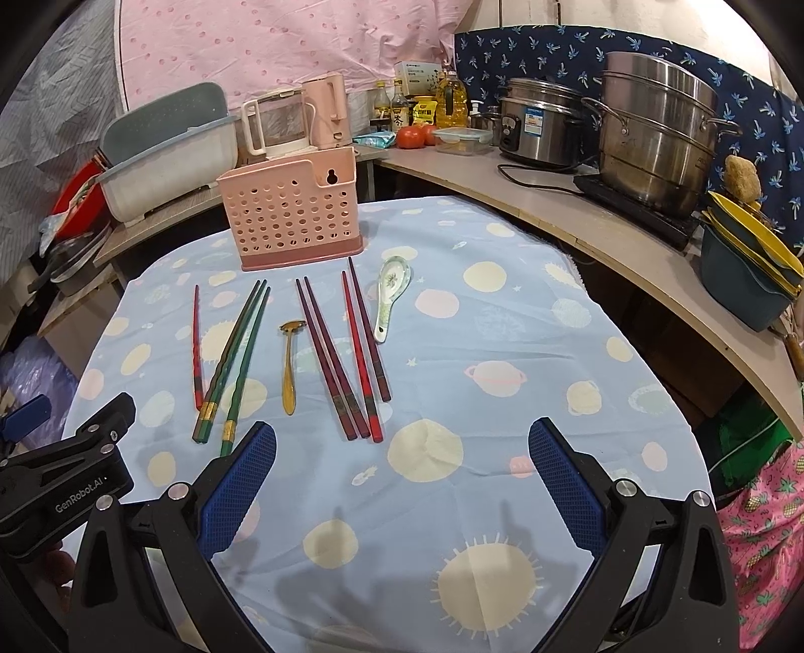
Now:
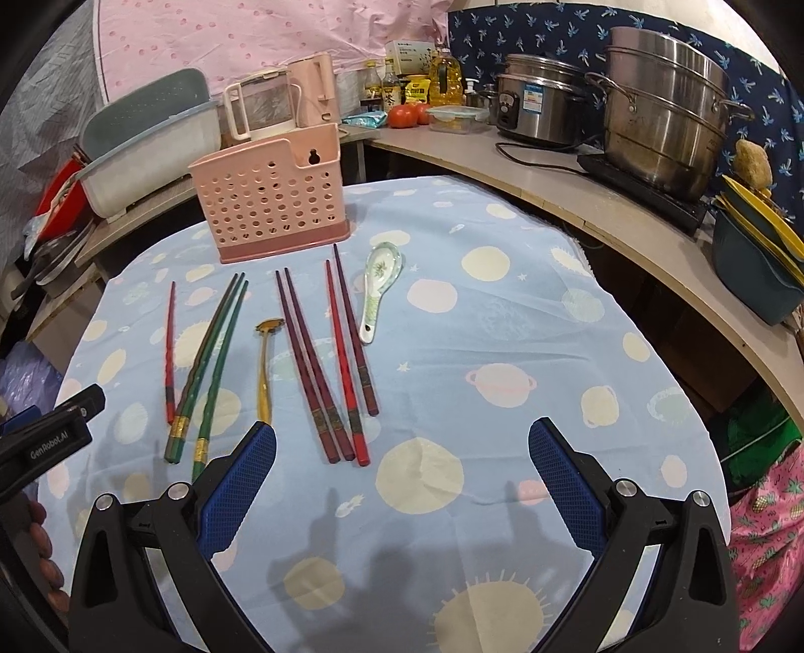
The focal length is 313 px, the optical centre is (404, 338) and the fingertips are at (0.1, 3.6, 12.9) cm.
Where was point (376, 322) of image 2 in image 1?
[388, 325]
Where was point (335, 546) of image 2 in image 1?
[350, 511]
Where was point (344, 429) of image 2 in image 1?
[361, 412]
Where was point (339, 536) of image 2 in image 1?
[355, 502]
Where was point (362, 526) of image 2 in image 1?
[375, 493]
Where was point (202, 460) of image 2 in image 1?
[230, 439]
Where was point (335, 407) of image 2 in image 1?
[353, 393]
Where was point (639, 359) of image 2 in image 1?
[622, 359]
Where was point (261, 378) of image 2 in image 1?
[286, 370]
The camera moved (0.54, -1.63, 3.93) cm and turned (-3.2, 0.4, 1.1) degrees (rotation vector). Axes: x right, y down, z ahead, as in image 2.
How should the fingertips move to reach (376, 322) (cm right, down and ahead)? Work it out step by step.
Same point in image 1: (388, 325)
Lens distortion: small
Corrected for the turn = (388, 325) rotated by (3.2, -0.4, -1.1) degrees = (385, 308)
Shift in y = 308 - 322 = -14 px
Pixels from centre = 308 - 338 = -30 px
Depth = (focal length · move down - pixels from centre · move ahead) / shift = (313 · (-1.63) - (-30) · 3.93) / (-14) = (-510.19 - (-117.9)) / (-14) = -392.29 / (-14) = 28.0 cm
Right of the camera = (x - centre x) · depth / focal length = (376 - 404) · 28.0 / 313 = -2.5 cm
Down from the camera = (y - centre y) · depth / focal length = (322 - 338) · 28.0 / 313 = -1.4 cm
Offset = (right, down, depth) - fingertips = (-2.5, -1.4, 28.0) - (0.1, 3.6, 12.9) = (-2.6, -5.0, 15.1) cm
Between the fingers? no
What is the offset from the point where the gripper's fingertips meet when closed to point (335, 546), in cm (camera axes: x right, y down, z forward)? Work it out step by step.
Same point in image 1: (350, 511)
Lens distortion: too large to triangulate
Depth ≈ 14.7 cm
Right of the camera ≈ -4.0 cm
Down from the camera ≈ 12.0 cm
Offset = (right, down, depth) - fingertips = (-4.0, 12.0, 14.7) - (0.1, 3.6, 12.9) = (-4.1, 8.4, 1.8) cm
Between the fingers? no
